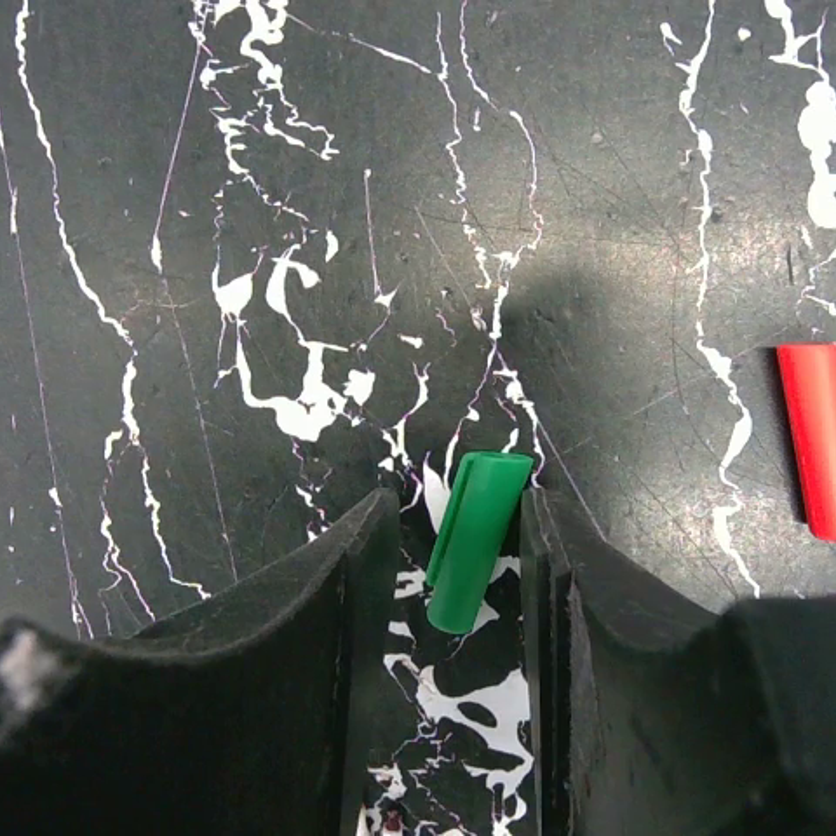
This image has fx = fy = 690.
### If x-coordinates increased from the right edge toward the left edge, would the green pen cap at [488, 486] have a higher x-coordinate than the red cap at [817, 375]?
1: no
2: yes
2

### To hold on to the red cap at [817, 375] with a single half-width crop, which side should I cut away, left or right?
1: right
2: left
2

